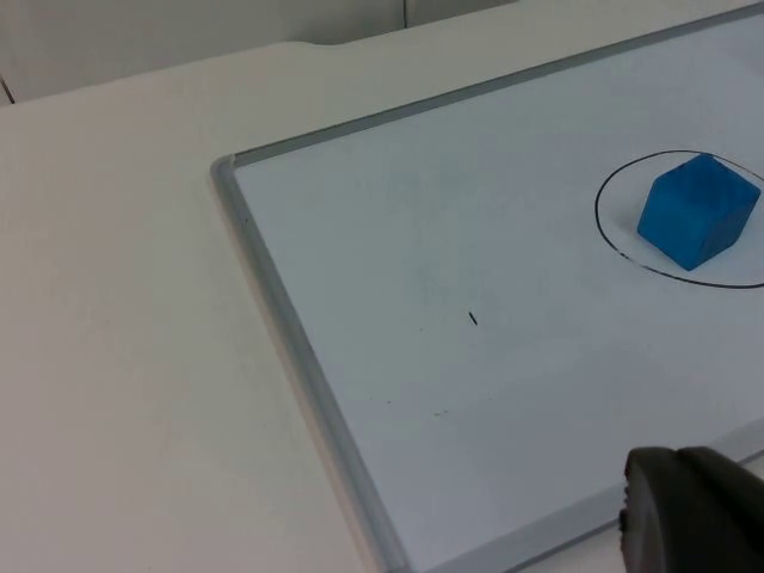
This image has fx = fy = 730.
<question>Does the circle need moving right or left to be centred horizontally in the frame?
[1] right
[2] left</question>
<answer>[2]</answer>
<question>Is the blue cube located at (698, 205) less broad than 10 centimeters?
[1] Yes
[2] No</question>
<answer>[1]</answer>
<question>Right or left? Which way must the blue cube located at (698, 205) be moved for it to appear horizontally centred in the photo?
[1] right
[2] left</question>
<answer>[2]</answer>
